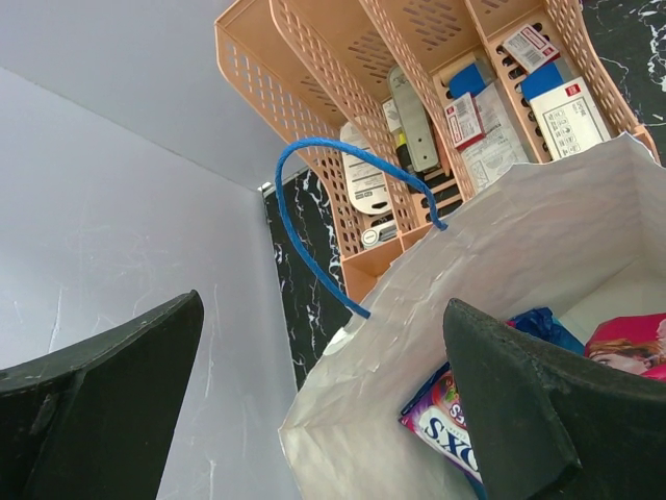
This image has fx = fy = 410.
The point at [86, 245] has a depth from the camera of 46 centimeters.
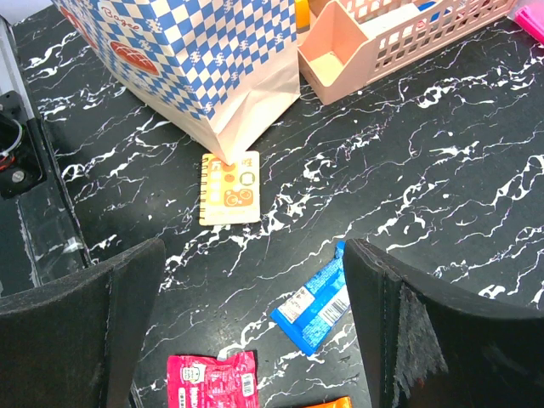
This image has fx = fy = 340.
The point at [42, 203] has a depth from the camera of 49 centimeters.
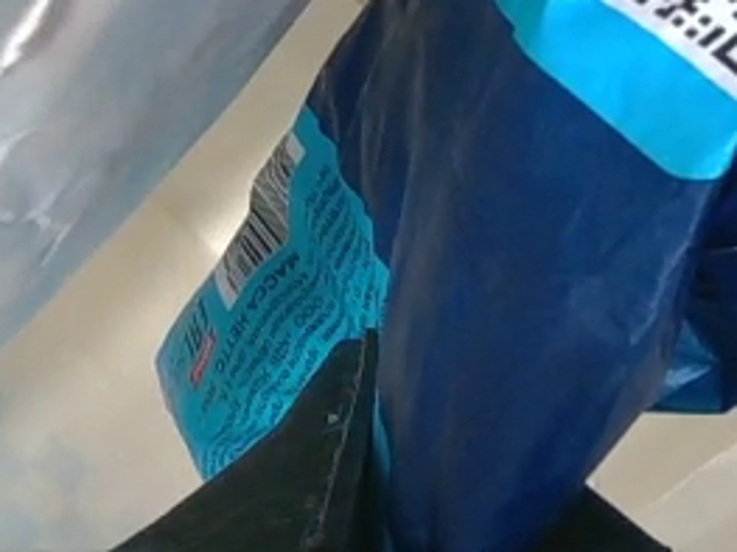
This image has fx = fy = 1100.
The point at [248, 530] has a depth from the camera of 9 centimeters.
